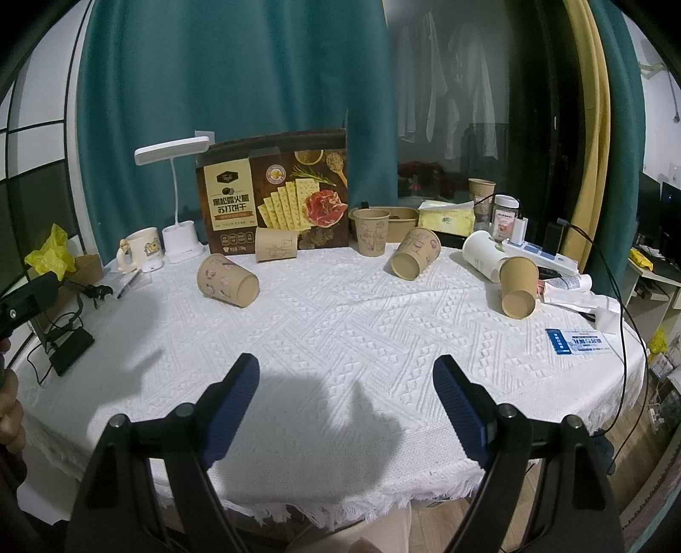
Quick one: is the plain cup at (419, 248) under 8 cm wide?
Yep.
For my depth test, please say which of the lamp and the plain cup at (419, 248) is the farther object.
The lamp.
